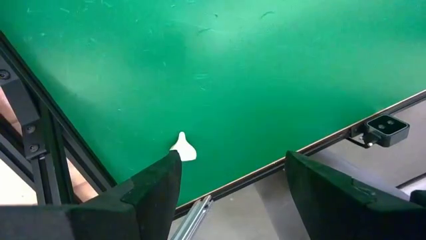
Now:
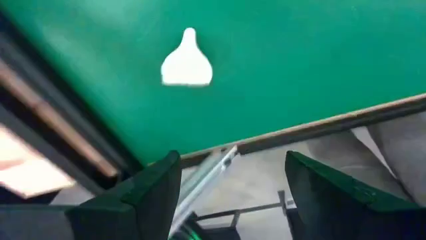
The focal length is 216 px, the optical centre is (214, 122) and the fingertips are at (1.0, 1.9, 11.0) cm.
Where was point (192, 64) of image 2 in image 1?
[185, 150]
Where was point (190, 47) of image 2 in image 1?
[182, 141]
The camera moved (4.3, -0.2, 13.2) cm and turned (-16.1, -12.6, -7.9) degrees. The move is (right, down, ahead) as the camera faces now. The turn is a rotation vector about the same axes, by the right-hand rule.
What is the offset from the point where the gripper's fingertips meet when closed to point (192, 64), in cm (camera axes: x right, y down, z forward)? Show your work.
Match in image 1: (185, 150)
Lens distortion: small
Without the rotation = (185, 150) rotated by (16.1, 12.6, 7.9) degrees = (234, 88)
Parallax in x = 234 - 192 = 42 px
Pixels from centre = 234 - 214 = 20 px
Depth = (focal length · move right - pixels from centre · move ahead) / parallax = (216 · 4.3 - 20 · 13.2) / 42 = (928.8 - 264) / 42 = 664.8 / 42 = 15.8 cm
Right of the camera = (x - centre x) · depth / focal length = (192 - 214) · 15.8 / 216 = -1.6 cm
Down from the camera = (y - centre y) · depth / focal length = (64 - 122) · 15.8 / 216 = -4.2 cm
Offset = (right, down, depth) - fingertips = (-1.6, -4.2, 15.8) - (1.0, 1.9, 11.0) = (-2.6, -6.1, 4.8) cm
Would the fingertips close on that exact spot? no
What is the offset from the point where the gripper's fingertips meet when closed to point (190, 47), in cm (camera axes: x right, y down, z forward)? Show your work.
Match in image 1: (182, 141)
Lens distortion: small
Without the rotation = (182, 141) rotated by (16.1, 12.6, 7.9) degrees = (232, 78)
Parallax in x = 232 - 190 = 42 px
Pixels from centre = 232 - 214 = 18 px
Depth = (focal length · move right - pixels from centre · move ahead) / parallax = (216 · 4.3 - 18 · 13.2) / 42 = (928.8 - 237.6) / 42 = 691.2 / 42 = 16.5 cm
Right of the camera = (x - centre x) · depth / focal length = (190 - 214) · 16.5 / 216 = -1.8 cm
Down from the camera = (y - centre y) · depth / focal length = (47 - 122) · 16.5 / 216 = -5.7 cm
Offset = (right, down, depth) - fingertips = (-1.8, -5.7, 16.5) - (1.0, 1.9, 11.0) = (-2.8, -7.6, 5.5) cm
Would the fingertips close on that exact spot? no
